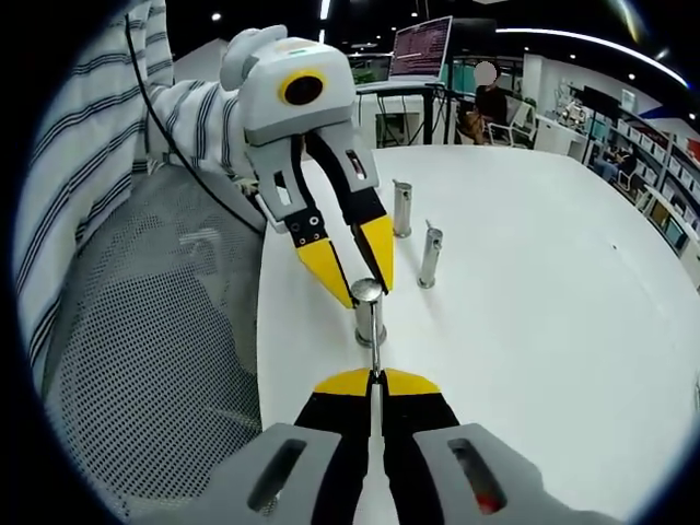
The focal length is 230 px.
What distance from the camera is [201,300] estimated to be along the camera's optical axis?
192 mm

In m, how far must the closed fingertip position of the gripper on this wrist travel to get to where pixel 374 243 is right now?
0.078

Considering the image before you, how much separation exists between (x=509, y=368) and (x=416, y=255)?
0.155 meters

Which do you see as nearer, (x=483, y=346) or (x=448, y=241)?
(x=483, y=346)

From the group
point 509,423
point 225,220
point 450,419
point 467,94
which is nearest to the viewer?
point 450,419

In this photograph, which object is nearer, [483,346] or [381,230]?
[381,230]

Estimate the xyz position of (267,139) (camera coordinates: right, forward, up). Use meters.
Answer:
(-0.066, 0.128, 0.086)

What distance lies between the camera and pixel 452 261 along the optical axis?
0.246m

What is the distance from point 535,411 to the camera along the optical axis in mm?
123

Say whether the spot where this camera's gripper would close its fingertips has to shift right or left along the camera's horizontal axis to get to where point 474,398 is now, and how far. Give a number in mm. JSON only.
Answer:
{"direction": "right", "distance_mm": 79}

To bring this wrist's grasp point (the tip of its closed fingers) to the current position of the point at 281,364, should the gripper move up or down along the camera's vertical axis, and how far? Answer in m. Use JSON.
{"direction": "down", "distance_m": 0.020}

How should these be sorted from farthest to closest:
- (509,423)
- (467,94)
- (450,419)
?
(467,94)
(509,423)
(450,419)

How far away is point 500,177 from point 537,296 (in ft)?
1.036

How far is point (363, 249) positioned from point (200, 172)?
0.248 m

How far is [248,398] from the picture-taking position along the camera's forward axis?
18.6cm

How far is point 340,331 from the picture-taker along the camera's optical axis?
19.6 cm

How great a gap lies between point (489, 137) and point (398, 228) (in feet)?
7.628

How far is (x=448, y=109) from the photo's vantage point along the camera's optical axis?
1475mm

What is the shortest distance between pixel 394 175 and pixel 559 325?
36.1cm

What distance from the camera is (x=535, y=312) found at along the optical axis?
18.9 centimetres

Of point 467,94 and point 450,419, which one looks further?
point 467,94

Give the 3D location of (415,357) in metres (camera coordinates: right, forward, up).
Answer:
(0.040, 0.175, -0.072)

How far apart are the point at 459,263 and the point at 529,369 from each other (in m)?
0.137

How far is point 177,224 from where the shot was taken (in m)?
0.187

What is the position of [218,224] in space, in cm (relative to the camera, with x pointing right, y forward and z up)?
(-18.2, 24.2, 5.3)

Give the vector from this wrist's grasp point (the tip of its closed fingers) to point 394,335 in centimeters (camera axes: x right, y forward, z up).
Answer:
(2.0, 6.5, 0.5)

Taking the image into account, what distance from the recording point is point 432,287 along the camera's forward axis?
0.223m
